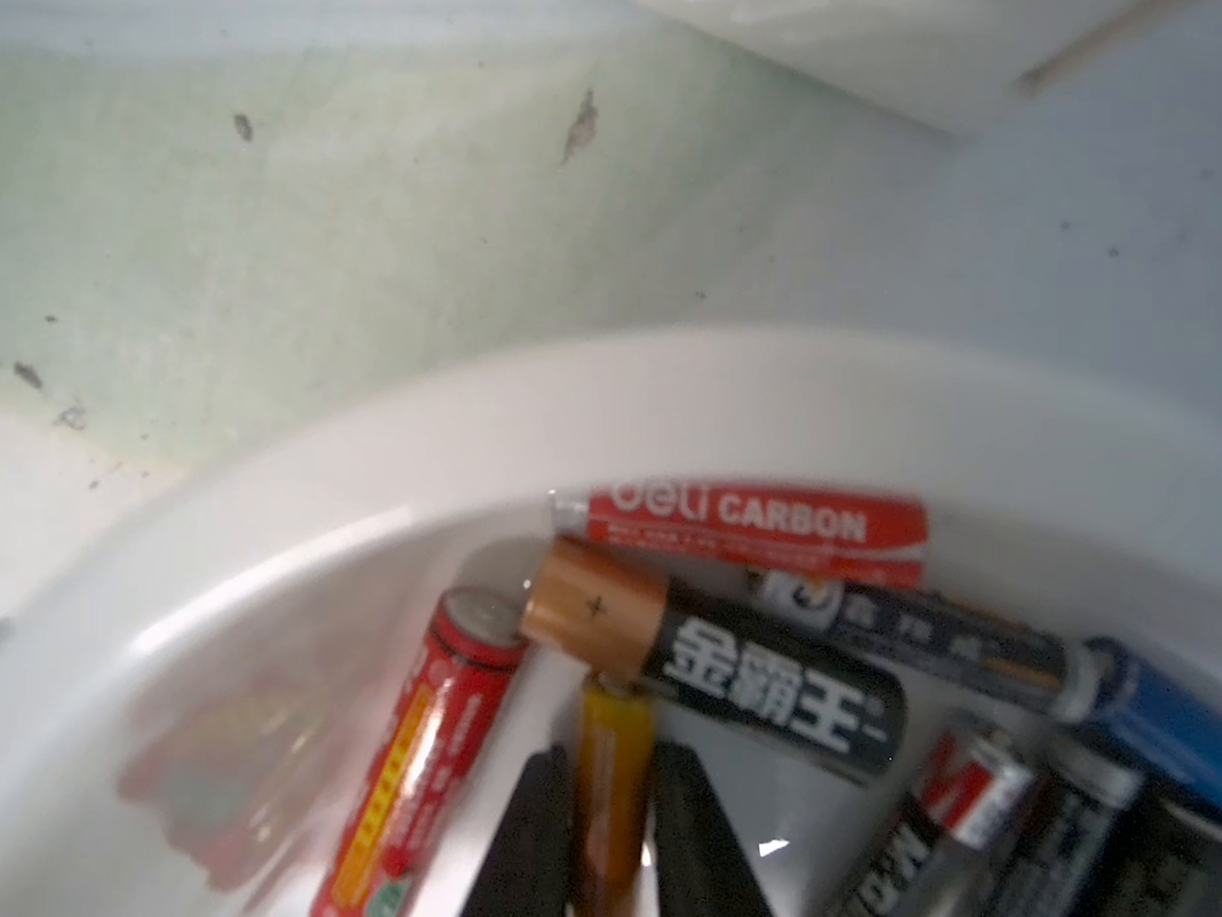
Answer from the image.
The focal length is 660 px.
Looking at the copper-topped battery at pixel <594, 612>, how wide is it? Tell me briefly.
Roughly 0.016 metres.
